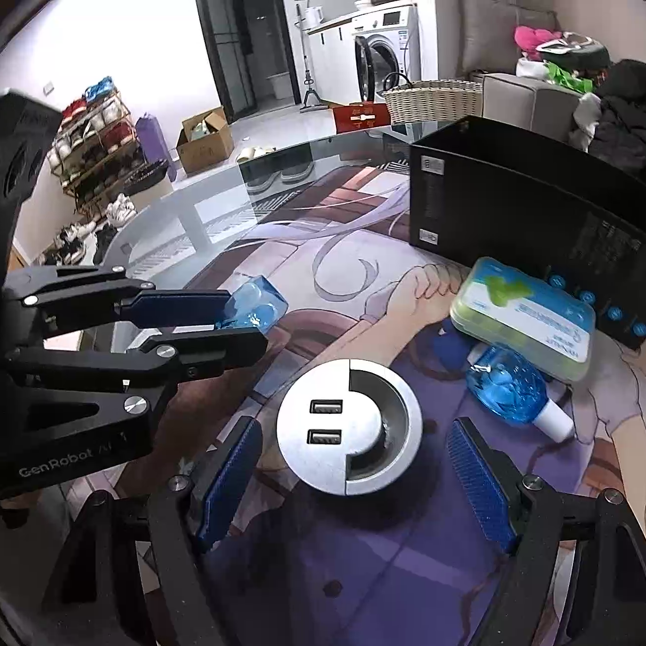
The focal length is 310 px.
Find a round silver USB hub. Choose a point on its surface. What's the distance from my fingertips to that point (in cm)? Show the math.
Where the fingertips would meet: pixel (357, 429), depth ≈ 12.9 cm
Round silver USB hub: pixel (349, 428), depth ≈ 11.3 cm
Ahead = object depth − fingertip depth = 11.3 − 12.9 = -1.6 cm
Right of the fingertips ≈ -0.3 cm
Down from the fingertips ≈ -0.5 cm
Straight-line distance = √(ahead² + right² + down²) = √((-1.6)² + (-0.3)² + (-0.5)²) = 1.7 cm
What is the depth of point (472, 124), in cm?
18.8
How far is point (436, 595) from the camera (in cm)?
8.6
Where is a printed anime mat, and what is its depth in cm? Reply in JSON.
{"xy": [391, 587], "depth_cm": 9.1}
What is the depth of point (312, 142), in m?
0.37
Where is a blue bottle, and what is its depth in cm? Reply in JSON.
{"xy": [510, 390], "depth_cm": 12.5}
